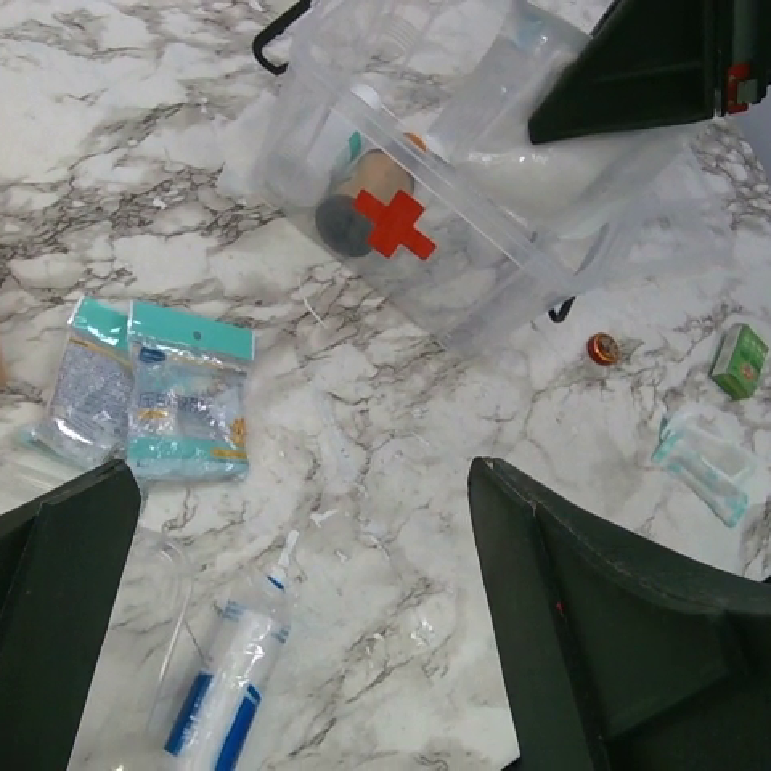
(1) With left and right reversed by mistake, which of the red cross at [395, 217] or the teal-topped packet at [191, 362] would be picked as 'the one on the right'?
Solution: the teal-topped packet
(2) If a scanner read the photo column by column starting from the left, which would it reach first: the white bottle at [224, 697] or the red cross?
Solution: the white bottle
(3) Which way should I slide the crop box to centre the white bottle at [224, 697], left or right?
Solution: left
